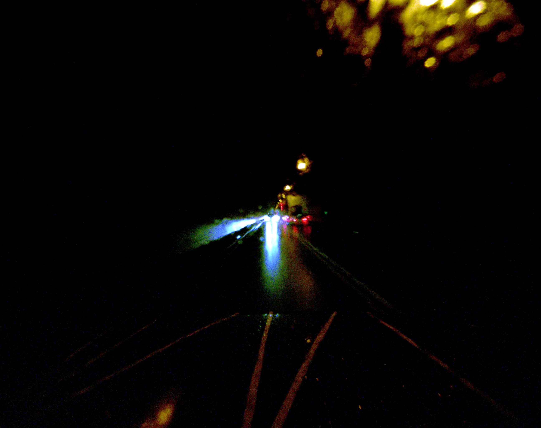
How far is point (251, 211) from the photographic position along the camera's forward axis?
1238 inches

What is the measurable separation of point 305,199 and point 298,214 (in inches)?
85.1

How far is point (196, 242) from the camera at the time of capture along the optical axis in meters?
8.60

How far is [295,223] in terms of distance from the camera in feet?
69.0

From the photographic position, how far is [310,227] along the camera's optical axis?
20.3 m

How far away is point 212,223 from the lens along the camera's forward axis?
37.6 feet

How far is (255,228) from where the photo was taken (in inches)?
888

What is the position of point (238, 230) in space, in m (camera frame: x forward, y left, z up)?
(18.26, 3.15, -1.42)

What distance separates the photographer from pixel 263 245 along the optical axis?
409 inches

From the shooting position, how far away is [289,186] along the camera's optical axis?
21081mm

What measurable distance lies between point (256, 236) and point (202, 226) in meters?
5.86

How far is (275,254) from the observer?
812 cm

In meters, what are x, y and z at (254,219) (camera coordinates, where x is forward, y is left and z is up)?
(35.48, 3.12, -0.62)

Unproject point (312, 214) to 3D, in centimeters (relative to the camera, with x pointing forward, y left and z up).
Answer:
(2123, -464, 23)
